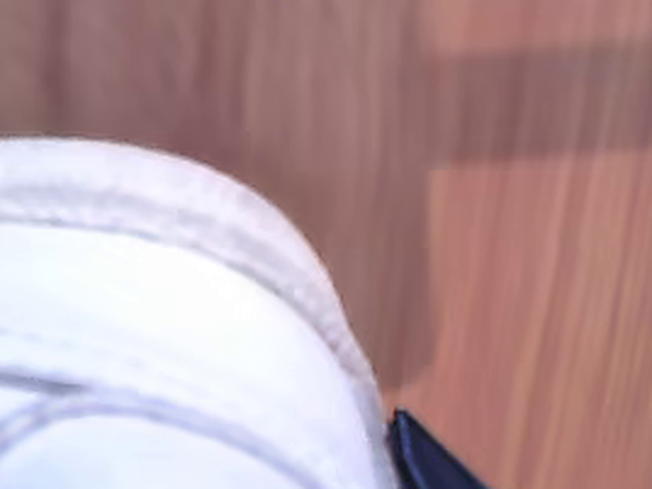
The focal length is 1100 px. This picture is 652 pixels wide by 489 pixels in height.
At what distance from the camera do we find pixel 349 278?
158 millimetres

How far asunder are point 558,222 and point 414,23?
0.036 m

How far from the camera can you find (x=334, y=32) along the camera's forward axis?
0.150 m

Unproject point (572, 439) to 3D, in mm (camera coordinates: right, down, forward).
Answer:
(37, 29, 169)

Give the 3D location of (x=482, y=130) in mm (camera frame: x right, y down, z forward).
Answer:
(22, -16, 156)

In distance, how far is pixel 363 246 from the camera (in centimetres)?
15.8

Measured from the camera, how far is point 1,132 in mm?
148

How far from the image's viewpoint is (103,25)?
5.78 inches

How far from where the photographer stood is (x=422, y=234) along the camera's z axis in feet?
0.520

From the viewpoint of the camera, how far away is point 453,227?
15.9cm

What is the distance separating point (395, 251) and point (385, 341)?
14 millimetres

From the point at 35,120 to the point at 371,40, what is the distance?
0.047m

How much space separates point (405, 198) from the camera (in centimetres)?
15.7

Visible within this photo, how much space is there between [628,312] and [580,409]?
16mm

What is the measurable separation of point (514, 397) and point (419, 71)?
2.01 inches

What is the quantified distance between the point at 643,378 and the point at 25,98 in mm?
99

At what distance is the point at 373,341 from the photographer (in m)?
0.161

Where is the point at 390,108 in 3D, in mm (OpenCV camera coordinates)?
(9, -19, 154)
